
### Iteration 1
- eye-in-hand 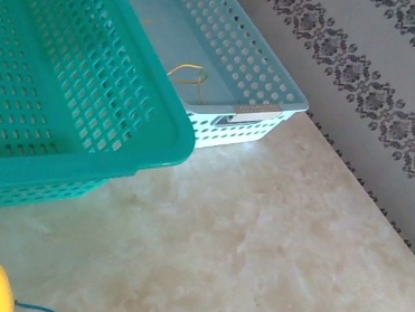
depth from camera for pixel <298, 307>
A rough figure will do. 43cm from the camera.
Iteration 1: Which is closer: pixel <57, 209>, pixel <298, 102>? Looks like pixel <57, 209>.

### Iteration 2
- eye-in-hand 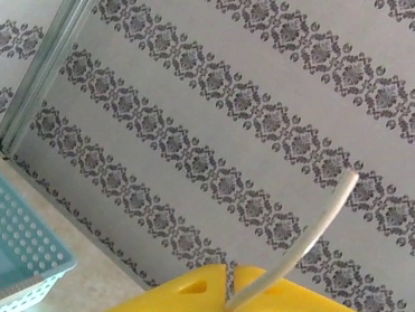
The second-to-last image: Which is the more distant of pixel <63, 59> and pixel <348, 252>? Pixel <348, 252>, I'd say.
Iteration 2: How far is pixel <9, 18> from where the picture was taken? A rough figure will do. Its depth is about 72cm.

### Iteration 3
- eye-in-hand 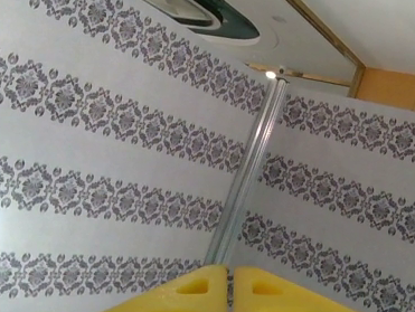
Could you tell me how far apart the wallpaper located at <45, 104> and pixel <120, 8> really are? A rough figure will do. About 18cm apart.
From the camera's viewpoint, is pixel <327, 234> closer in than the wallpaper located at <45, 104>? no

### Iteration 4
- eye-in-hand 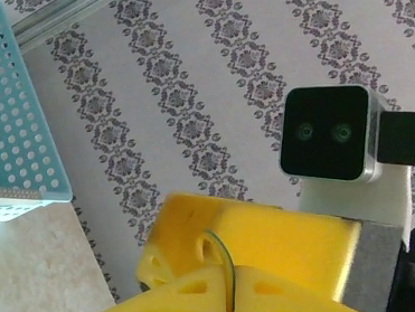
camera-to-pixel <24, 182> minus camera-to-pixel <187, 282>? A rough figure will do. Something like 43cm.
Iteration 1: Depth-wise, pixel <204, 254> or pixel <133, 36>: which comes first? That would be pixel <133, 36>.
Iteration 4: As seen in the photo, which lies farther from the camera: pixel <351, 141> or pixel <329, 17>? Pixel <329, 17> is farther.
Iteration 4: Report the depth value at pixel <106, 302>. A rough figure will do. It's 63cm away.
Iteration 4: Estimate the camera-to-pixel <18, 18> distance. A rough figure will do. That's 76cm.
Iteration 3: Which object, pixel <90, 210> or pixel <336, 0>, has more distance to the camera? Pixel <336, 0> is further away.
